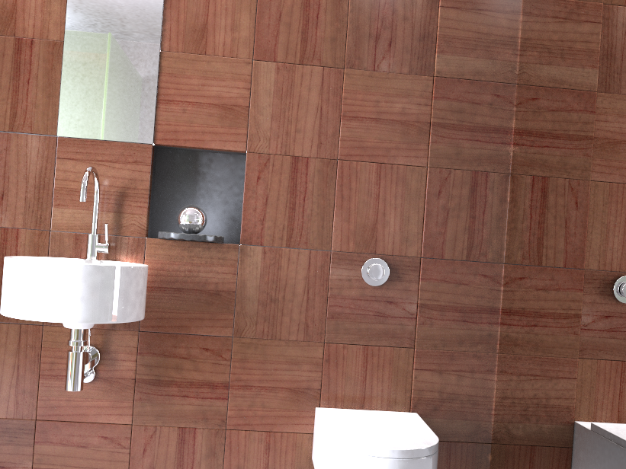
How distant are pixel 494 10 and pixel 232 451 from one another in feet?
5.86

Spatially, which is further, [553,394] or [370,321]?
[370,321]

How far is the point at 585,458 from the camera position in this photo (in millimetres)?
1703

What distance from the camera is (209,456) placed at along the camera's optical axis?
229cm

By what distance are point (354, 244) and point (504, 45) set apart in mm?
879

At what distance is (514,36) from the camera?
2393 mm

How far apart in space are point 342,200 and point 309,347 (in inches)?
20.5

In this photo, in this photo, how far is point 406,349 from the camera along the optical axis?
2350mm

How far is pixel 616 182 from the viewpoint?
65.4 inches

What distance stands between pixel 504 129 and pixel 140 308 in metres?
1.38

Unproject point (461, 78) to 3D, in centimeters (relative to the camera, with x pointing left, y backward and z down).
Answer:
(-52, -238, -55)

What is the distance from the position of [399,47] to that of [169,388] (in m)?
1.42

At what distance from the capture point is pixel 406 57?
7.77 feet

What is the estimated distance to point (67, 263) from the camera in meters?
1.87

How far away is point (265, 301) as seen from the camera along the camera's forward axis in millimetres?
2319

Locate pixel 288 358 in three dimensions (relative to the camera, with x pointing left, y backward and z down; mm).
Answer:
(84, -2321, 427)

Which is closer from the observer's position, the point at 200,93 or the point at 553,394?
the point at 553,394

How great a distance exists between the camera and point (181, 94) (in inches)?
91.0

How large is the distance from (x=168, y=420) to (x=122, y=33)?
132cm

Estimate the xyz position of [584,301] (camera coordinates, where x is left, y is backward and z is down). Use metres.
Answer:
(-0.71, -1.77, 0.18)

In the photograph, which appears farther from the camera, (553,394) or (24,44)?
(24,44)
